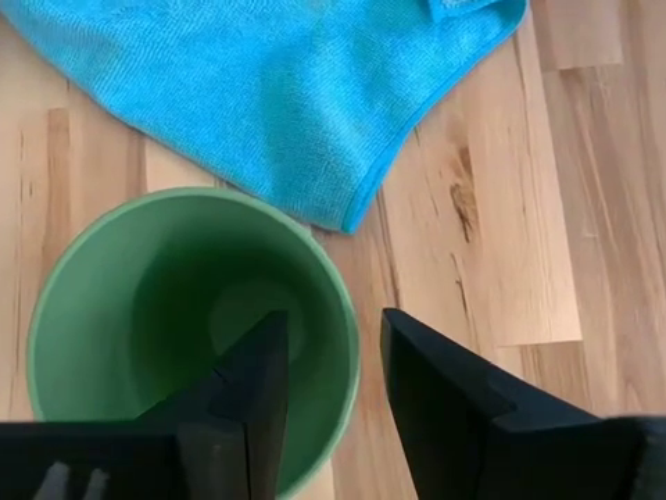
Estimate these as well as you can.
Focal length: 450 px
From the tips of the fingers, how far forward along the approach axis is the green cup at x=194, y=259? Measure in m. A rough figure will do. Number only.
0.06
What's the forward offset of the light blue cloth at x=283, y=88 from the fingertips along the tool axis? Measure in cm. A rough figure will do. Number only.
16
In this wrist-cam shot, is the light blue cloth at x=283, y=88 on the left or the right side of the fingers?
left
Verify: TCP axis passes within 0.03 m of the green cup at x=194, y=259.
Nope
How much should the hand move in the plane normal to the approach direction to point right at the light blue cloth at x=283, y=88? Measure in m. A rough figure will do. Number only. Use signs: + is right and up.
-0.02, 0.05
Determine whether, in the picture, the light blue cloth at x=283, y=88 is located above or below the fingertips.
Above
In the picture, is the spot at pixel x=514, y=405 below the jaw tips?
Yep
